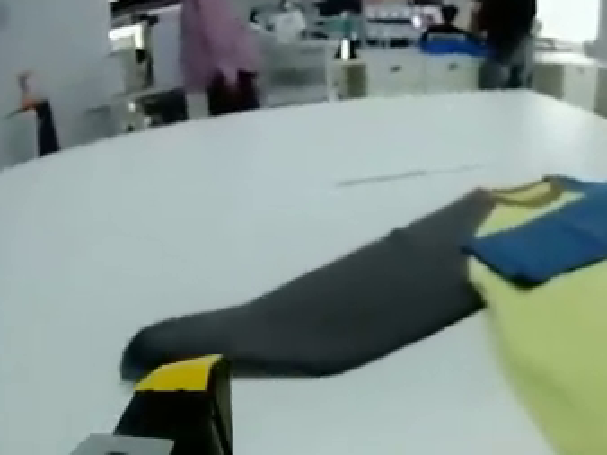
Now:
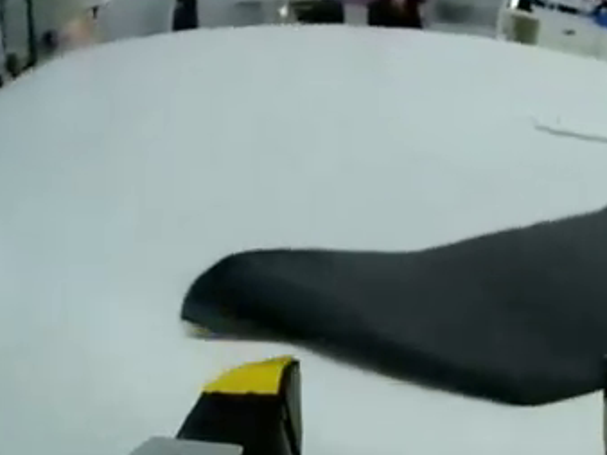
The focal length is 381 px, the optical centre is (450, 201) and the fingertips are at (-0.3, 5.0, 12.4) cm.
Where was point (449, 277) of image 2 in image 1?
[274, 311]
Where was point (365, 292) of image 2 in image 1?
[221, 332]
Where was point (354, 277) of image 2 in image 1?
[215, 325]
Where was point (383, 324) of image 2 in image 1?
[239, 347]
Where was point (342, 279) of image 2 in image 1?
[207, 328]
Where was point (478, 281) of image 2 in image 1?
[293, 308]
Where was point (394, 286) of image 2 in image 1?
[239, 324]
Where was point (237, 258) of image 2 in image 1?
[143, 329]
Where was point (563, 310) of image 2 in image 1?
[353, 312]
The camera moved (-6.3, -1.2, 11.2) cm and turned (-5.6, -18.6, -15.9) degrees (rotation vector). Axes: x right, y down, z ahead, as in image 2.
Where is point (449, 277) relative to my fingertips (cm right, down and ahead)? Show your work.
In image 1: (274, 311)
Lens distortion: too large to triangulate
Estimated depth ≈ 21.7 cm
Right of the camera = (x - centre x) × depth / focal length = (449 - 450) × 21.7 / 381 = -0.1 cm
Down from the camera = (y - centre y) × depth / focal length = (277 - 201) × 21.7 / 381 = 4.3 cm
Offset = (right, down, depth) - fingertips = (-0.1, 4.3, 21.7) - (-0.3, 5.0, 12.4) = (0.2, -0.7, 9.3) cm
If I closed now, would that point be between the fingertips? no
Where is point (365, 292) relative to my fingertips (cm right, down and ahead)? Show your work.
In image 1: (221, 332)
Lens distortion: too large to triangulate
Estimated depth ≈ 19.0 cm
Right of the camera ≈ -4.4 cm
Down from the camera ≈ 4.7 cm
Offset = (right, down, depth) - fingertips = (-4.4, 4.7, 19.0) - (-0.3, 5.0, 12.4) = (-4.1, -0.3, 6.6) cm
If I closed now, would that point be between the fingertips? no
